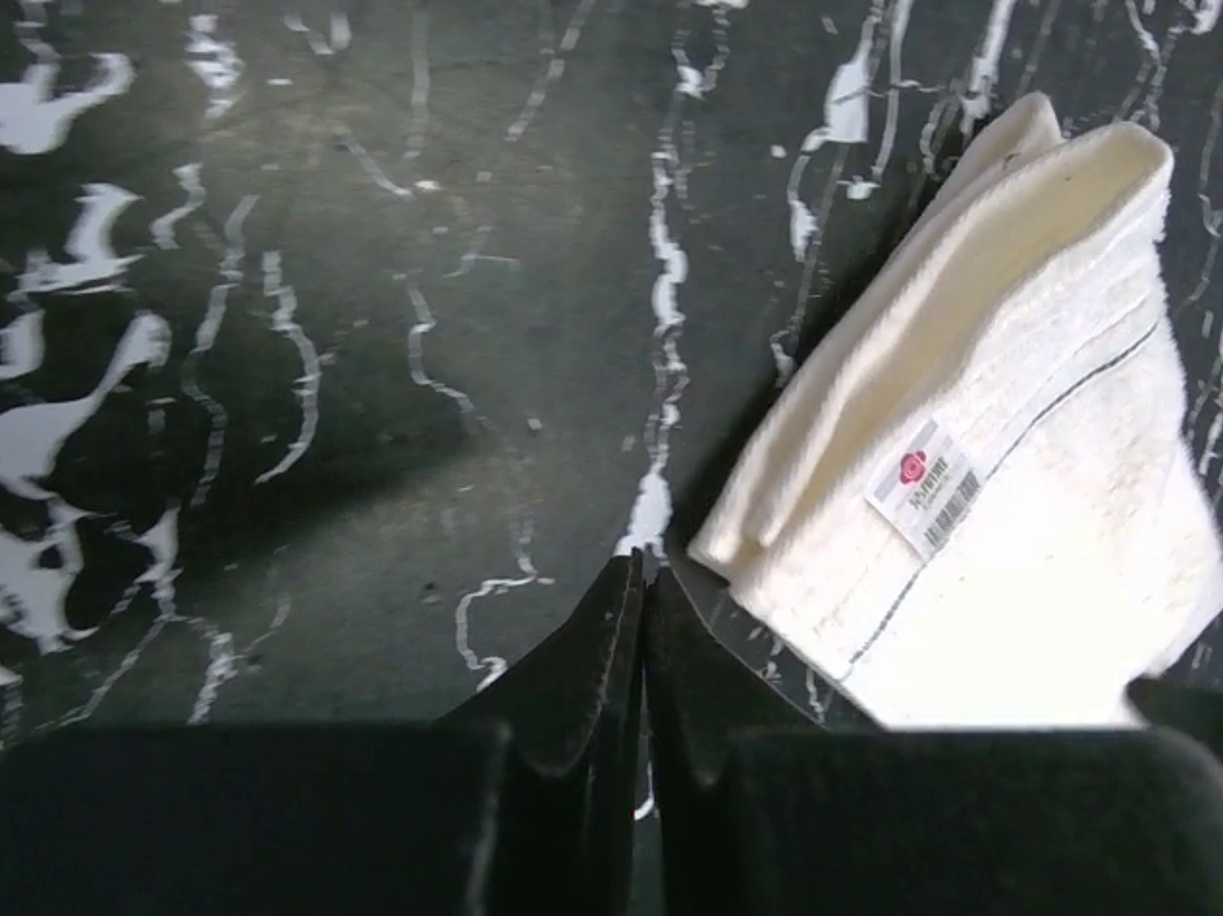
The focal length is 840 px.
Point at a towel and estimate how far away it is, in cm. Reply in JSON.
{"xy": [959, 531], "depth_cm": 25.1}
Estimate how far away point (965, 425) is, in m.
0.230
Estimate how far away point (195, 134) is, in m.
0.126
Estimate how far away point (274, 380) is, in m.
0.144
